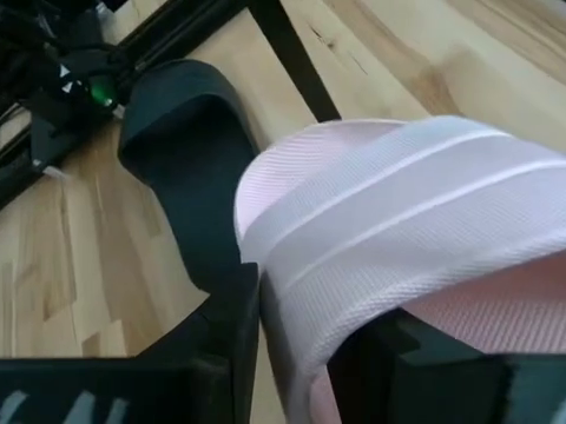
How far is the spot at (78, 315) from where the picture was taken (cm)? 31.1cm
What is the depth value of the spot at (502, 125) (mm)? 219mm
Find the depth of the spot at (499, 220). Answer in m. 0.076m
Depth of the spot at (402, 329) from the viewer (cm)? 6.9cm
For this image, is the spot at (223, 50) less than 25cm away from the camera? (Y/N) N
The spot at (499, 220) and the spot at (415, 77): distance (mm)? 204mm
